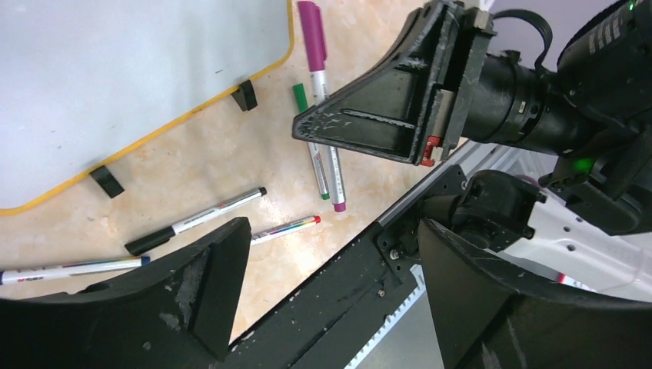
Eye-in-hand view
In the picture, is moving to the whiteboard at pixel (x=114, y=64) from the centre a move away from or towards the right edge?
Away from.
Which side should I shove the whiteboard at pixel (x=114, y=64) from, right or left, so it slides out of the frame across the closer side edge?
Right.
